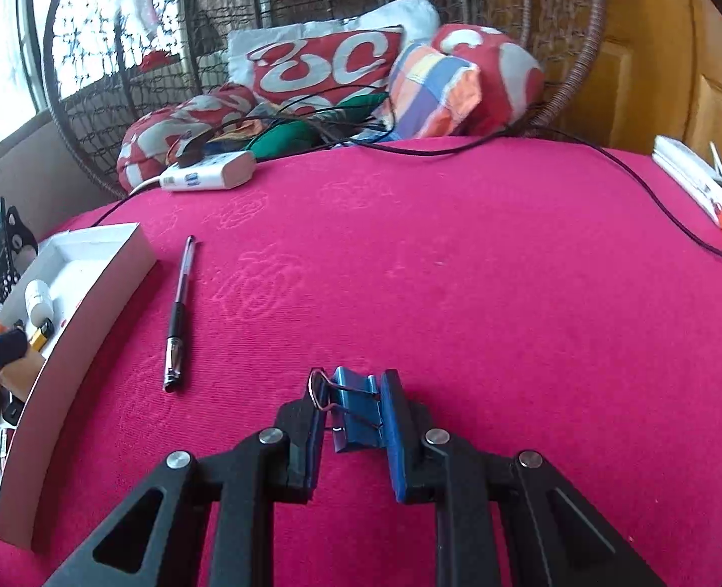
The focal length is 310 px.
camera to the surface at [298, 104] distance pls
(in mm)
588 mm
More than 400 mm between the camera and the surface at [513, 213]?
No
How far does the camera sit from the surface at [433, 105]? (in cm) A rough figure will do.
30 cm
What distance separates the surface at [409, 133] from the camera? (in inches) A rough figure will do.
13 in
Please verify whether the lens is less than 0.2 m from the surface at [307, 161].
No
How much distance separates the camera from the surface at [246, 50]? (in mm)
592 mm
